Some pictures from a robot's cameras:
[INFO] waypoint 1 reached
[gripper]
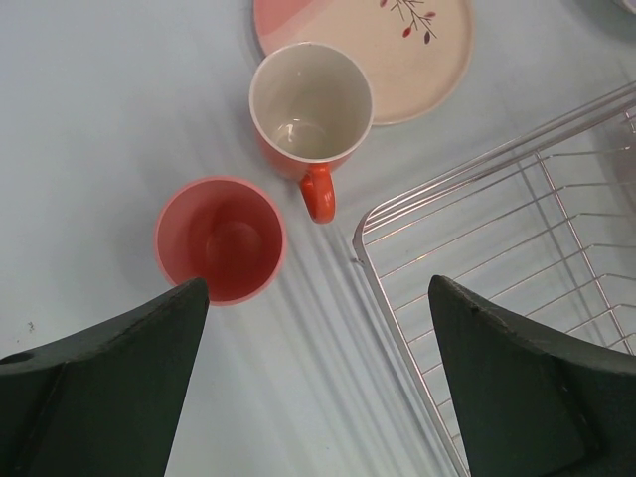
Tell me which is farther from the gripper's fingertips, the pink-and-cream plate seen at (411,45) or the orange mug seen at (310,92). The pink-and-cream plate
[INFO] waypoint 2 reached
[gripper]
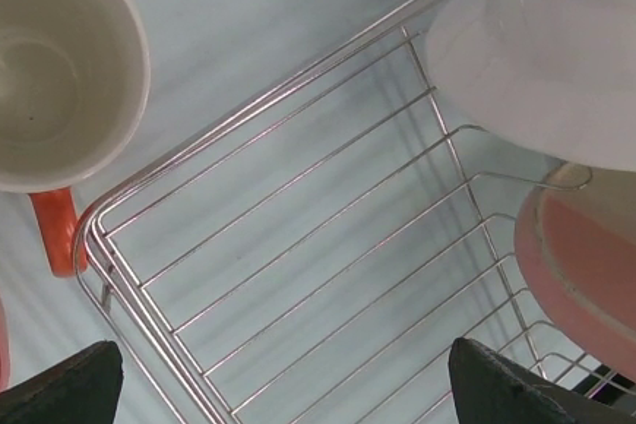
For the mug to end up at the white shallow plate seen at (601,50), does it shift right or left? Right
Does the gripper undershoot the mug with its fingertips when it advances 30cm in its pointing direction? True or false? False
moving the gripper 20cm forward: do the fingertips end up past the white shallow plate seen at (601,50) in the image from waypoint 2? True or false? True
